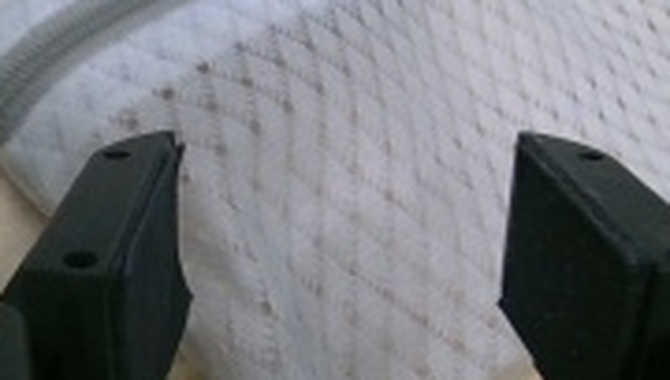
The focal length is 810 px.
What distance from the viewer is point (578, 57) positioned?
166 millimetres

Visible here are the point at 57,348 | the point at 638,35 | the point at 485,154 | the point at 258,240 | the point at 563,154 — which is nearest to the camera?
the point at 57,348

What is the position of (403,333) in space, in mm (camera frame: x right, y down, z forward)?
(11, 23, 131)

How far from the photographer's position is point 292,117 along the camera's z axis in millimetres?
136

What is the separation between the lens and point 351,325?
12.8 centimetres

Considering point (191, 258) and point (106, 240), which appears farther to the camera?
point (191, 258)

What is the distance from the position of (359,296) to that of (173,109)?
42 mm

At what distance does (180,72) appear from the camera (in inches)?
5.17

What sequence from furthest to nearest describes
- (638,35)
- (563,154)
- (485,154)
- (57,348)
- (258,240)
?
(638,35) → (485,154) → (258,240) → (563,154) → (57,348)

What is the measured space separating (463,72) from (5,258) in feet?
0.290

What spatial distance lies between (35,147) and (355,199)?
52 millimetres

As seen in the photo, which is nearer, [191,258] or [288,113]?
[191,258]

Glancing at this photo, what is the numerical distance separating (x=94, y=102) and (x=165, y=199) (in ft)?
0.114

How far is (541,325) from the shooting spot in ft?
0.318

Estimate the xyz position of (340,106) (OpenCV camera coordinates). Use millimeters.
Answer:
(1, -14, 140)

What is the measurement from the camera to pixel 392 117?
0.144 metres

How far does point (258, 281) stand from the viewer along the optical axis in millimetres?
117

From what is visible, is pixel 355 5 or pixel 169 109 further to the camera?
pixel 355 5

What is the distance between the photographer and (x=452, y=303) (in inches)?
5.32

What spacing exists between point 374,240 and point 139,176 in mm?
54

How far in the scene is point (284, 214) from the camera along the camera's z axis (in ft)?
0.430

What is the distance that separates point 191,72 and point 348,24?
3.1cm

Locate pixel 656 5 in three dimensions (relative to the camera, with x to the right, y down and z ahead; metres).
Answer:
(0.069, -0.040, 0.179)
